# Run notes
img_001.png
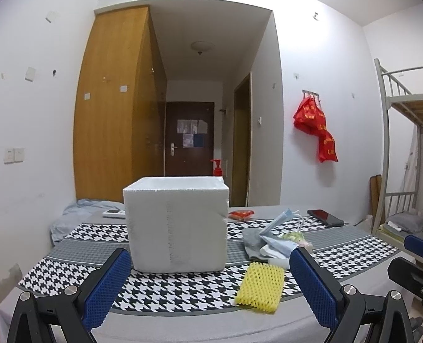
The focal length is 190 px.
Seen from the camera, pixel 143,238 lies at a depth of 1.0 feet.
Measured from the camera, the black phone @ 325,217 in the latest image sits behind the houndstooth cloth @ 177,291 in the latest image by 1.0 feet.
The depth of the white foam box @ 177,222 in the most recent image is 1.0 feet.
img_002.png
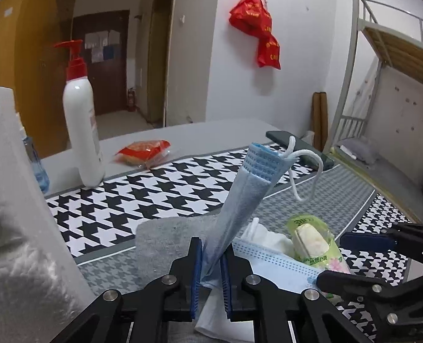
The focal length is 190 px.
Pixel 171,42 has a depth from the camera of 5.0 feet.
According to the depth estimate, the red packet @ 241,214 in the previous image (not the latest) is 2.0 feet from the camera.
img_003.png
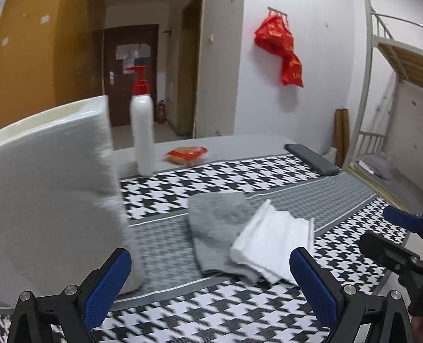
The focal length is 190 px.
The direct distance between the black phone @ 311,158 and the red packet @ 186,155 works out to 1.0 feet.
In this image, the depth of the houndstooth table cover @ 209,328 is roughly 0.4 feet.
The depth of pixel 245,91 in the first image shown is 8.4 feet.
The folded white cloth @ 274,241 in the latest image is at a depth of 0.7 feet.
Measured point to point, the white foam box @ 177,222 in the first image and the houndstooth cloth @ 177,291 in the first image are 0.4 feet apart.
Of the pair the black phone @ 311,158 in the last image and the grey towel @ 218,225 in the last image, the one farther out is the black phone.
